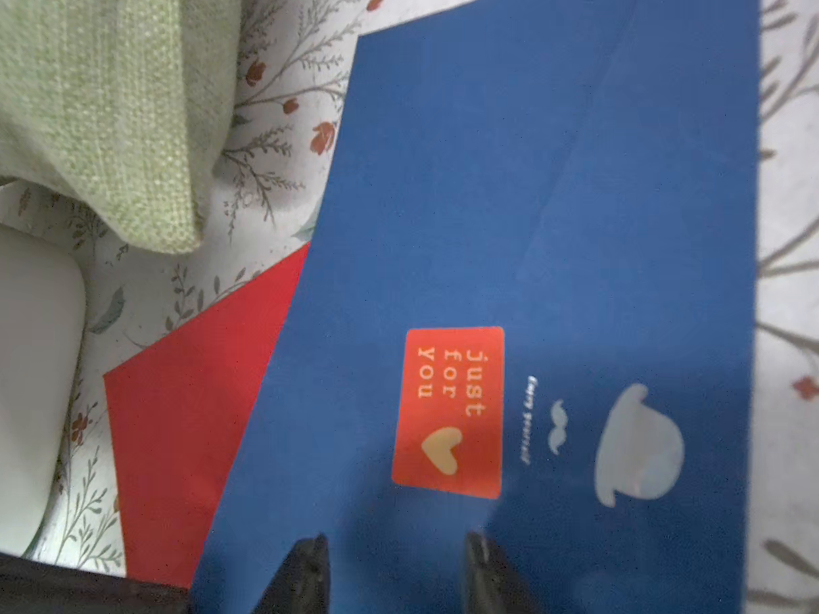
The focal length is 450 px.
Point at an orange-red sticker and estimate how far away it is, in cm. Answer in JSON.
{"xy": [450, 400], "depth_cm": 11.1}
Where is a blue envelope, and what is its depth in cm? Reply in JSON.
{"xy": [541, 201], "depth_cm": 11.2}
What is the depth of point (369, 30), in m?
0.156
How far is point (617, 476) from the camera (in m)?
0.091
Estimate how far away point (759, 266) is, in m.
0.087
